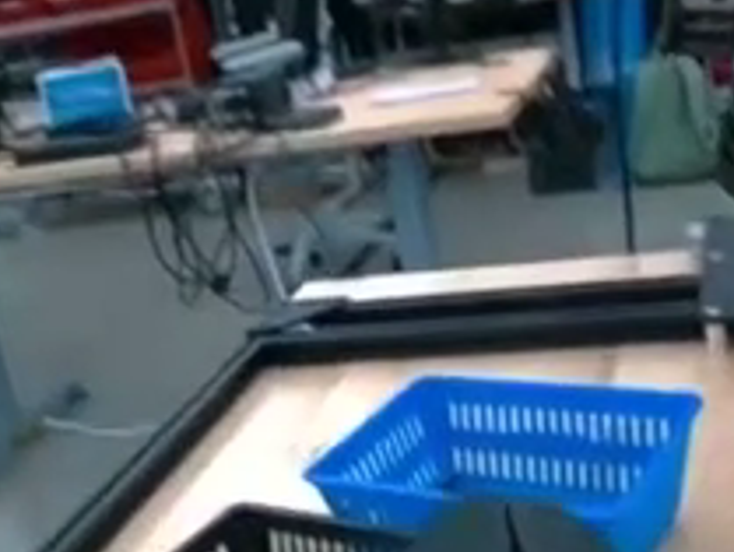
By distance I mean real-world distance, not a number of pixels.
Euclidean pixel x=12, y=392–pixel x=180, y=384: 1.5 feet
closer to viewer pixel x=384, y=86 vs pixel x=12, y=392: pixel x=384, y=86
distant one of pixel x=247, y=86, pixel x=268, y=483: pixel x=247, y=86
